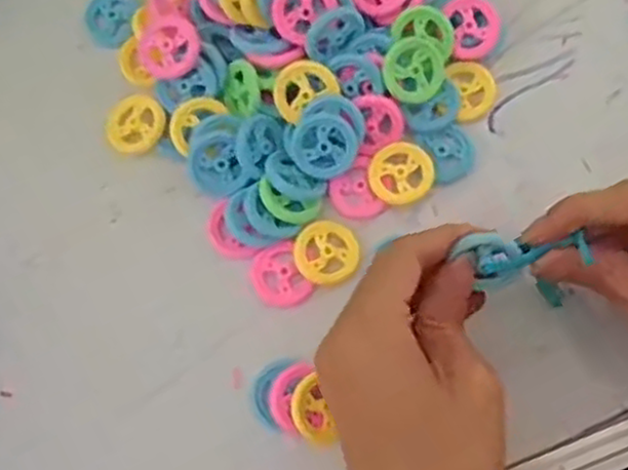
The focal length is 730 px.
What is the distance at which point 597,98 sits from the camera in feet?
1.141

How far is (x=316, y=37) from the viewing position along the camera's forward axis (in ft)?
1.099

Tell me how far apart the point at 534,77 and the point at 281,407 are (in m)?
0.196

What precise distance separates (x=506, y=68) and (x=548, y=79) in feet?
0.071

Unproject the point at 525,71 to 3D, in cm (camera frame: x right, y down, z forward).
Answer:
(10.3, -7.9, 35.0)

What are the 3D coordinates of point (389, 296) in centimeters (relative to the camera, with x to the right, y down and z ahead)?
(2.8, 2.2, 26.8)

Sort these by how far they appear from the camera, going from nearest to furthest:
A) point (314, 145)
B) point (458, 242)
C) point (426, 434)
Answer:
point (426, 434) < point (458, 242) < point (314, 145)

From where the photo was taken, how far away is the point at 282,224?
33.4 centimetres

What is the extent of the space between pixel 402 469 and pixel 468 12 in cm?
21.2

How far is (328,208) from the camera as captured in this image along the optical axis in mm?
339

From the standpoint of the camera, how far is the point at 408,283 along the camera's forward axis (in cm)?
27.1

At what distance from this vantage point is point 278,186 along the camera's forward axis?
332 mm

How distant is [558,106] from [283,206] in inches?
5.58

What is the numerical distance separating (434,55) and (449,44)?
1.3 cm

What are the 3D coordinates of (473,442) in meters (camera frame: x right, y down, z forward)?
(0.056, 0.072, 0.253)

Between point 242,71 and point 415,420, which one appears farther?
point 242,71

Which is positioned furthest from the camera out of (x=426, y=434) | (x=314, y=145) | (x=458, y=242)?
(x=314, y=145)

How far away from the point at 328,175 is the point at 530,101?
10.6 cm

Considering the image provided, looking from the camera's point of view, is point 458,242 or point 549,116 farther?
point 549,116

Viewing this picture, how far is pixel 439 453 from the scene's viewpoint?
25.0cm

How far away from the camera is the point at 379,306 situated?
0.878 ft

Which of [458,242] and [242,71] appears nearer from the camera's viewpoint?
[458,242]

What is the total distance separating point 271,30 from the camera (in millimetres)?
342
